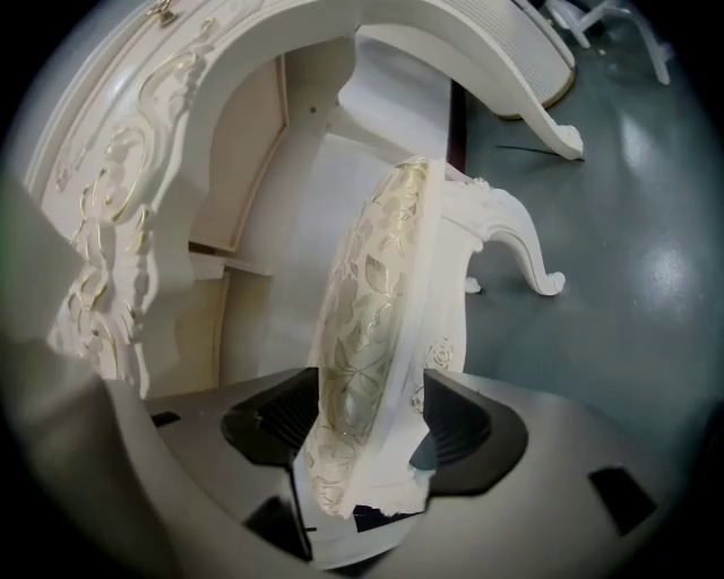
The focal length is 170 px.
By my estimate, the stool at x=373, y=340 is 9.5 cm from the camera.
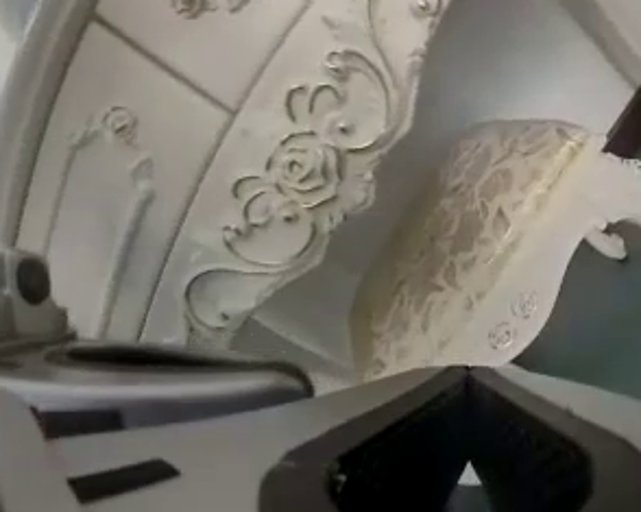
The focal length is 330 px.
By my estimate, pixel x=373, y=164 is 18.3 cm from the camera.
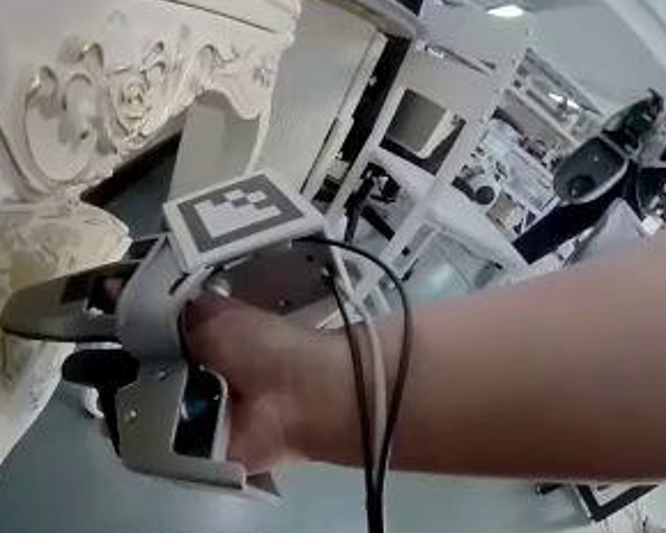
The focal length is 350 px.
By my estimate, pixel x=288, y=127 is 80.8 cm from the camera.
